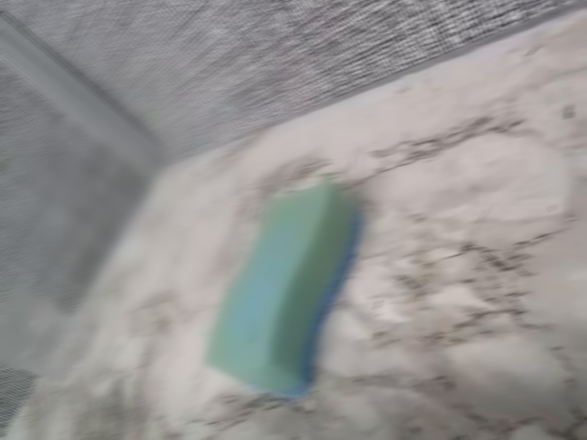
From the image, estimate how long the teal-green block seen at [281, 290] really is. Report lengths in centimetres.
Approximately 11.4 cm

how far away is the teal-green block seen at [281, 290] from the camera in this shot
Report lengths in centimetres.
Approximately 22.9 cm

